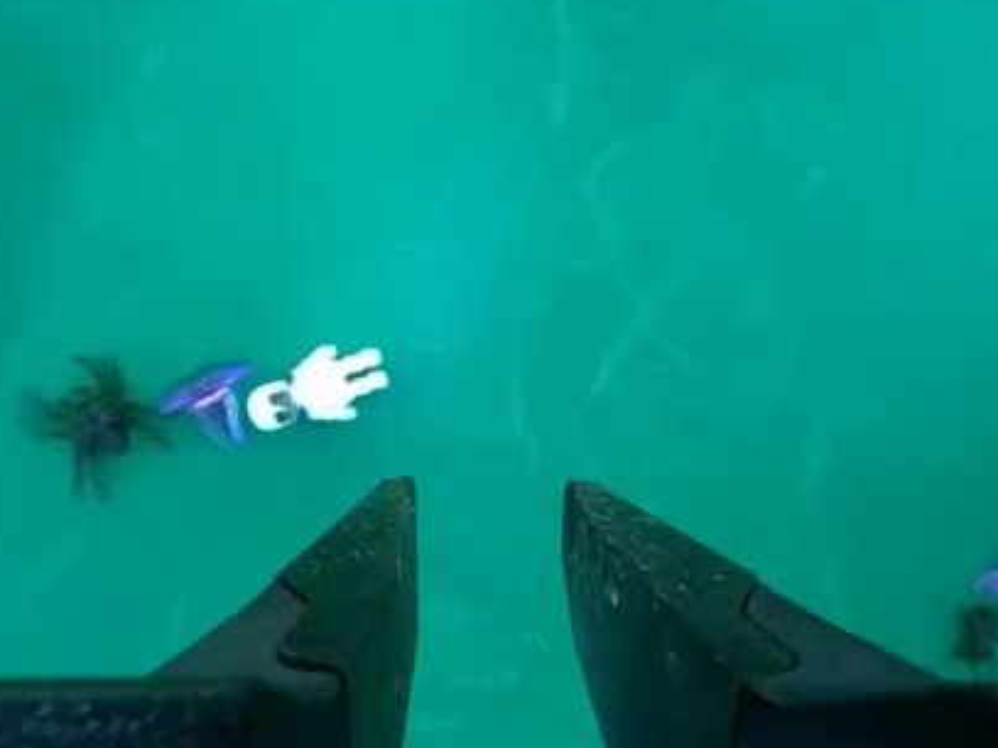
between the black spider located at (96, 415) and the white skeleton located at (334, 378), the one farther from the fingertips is the black spider.
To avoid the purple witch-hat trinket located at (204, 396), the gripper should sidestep right.
